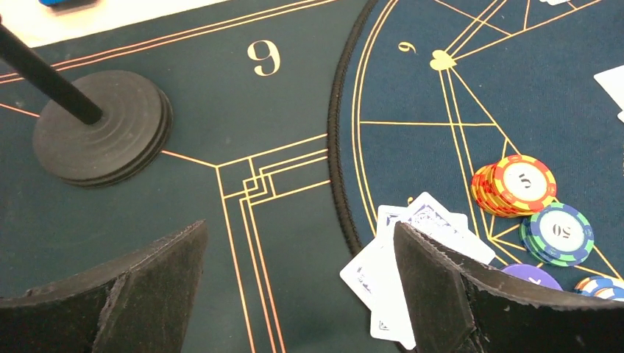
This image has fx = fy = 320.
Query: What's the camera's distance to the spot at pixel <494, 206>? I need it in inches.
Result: 8 inches
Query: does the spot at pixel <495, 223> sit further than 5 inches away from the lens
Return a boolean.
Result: true
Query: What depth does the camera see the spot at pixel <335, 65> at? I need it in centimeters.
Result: 29 centimeters
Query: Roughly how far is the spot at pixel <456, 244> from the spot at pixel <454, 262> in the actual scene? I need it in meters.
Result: 0.13 meters
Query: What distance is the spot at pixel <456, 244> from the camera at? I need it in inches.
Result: 9 inches
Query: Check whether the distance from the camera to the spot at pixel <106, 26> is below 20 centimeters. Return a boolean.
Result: false
